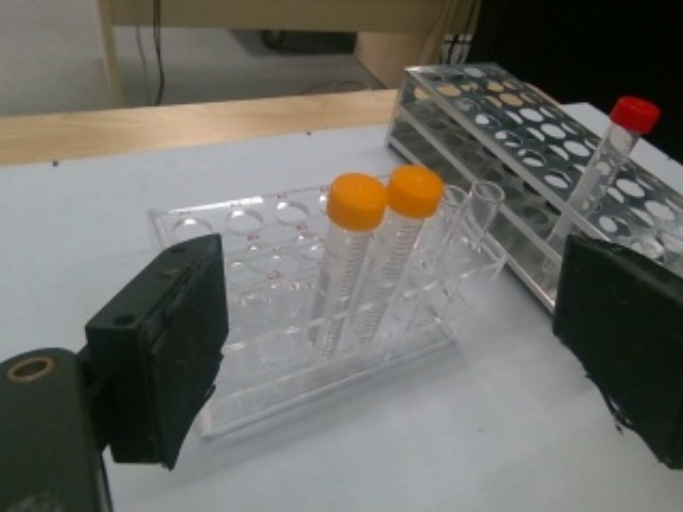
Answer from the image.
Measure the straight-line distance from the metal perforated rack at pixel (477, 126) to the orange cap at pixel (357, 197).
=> The distance is about 198mm.
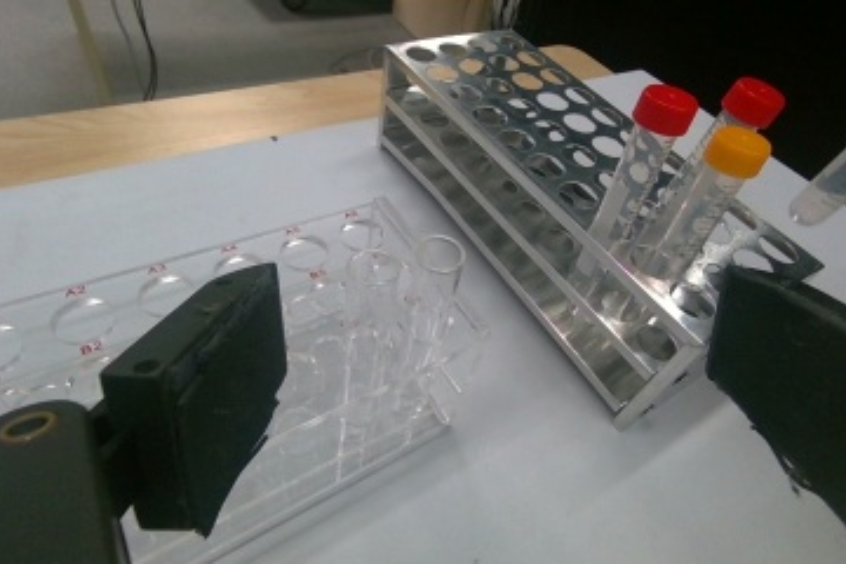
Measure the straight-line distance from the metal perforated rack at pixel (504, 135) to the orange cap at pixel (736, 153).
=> The distance is about 114mm.
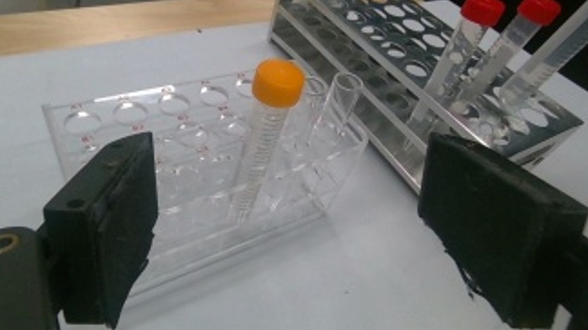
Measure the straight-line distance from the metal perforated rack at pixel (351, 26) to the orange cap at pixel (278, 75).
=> The distance is about 174mm.
